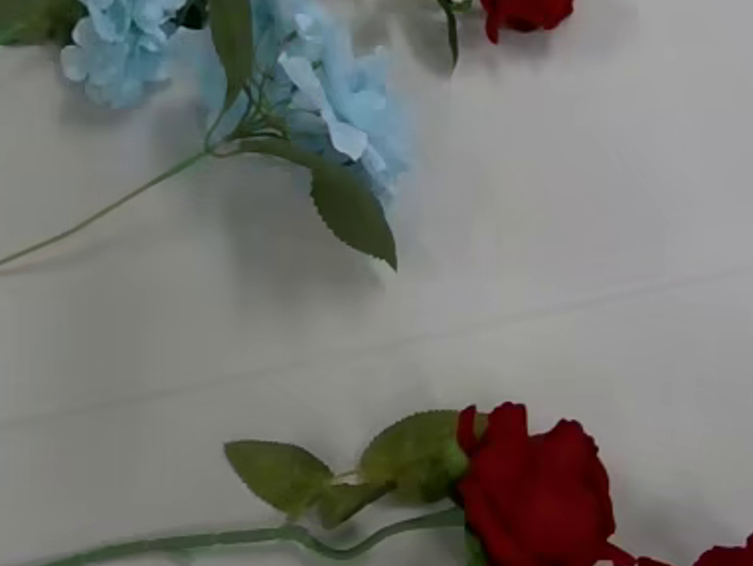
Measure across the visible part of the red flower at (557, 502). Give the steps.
Physical size ≈ 5.9 cm
Edge pixels: (471, 530), (607, 487)
Size in pixels = √((607 − 471)² + (530 − 487)²) = 143 px
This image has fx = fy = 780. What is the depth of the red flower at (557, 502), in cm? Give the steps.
Distance from the camera = focal length × physical size / size in pixels = 780 × 5.9 / 143 = 32.2 cm
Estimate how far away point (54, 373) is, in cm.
44.0
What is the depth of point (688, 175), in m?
0.466
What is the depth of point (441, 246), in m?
0.458
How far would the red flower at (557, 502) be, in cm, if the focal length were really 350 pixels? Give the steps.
Distance from the camera = focal length × physical size / size in pixels = 350 × 5.9 / 143 = 14.4 cm
